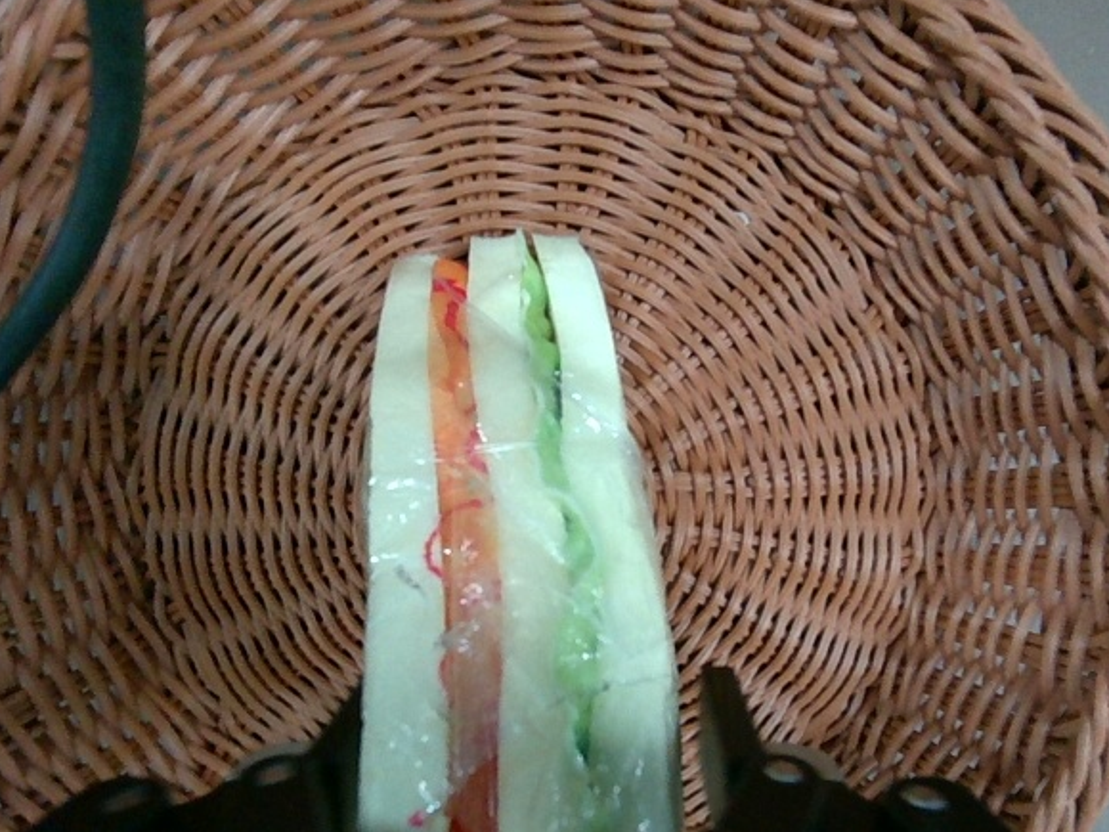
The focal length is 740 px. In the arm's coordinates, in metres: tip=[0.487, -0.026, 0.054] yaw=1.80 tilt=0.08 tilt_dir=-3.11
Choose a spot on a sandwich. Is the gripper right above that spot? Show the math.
Sandwich: pixel (513, 567)
Going straight down, the gripper lands at: (556, 696)
Offset right in the picture ≈ -0.005 m
Offset up in the picture ≈ 0.036 m
Picture right, in the arm's axes = (cos(yaw), sin(yaw)) = (cos(1.80), sin(1.80)) = (-0.227, 0.974)
Picture up, in the arm's axes = (-sin(yaw), cos(yaw)) = (-0.974, -0.227)
Move = offset right × picture right + offset up × picture up = -0.005 × (-0.227, 0.974) + 0.036 × (-0.974, -0.227) = (-0.034, -0.013) m
Target = tip + move = (0.487, -0.026) + (-0.034, -0.013) = (0.453, -0.039) m
Distance to move = √((-0.034)² + (-0.013)²) = 0.036 m
Lined up (within 0.02 m)? 0.036 ≥ 0.02, so no
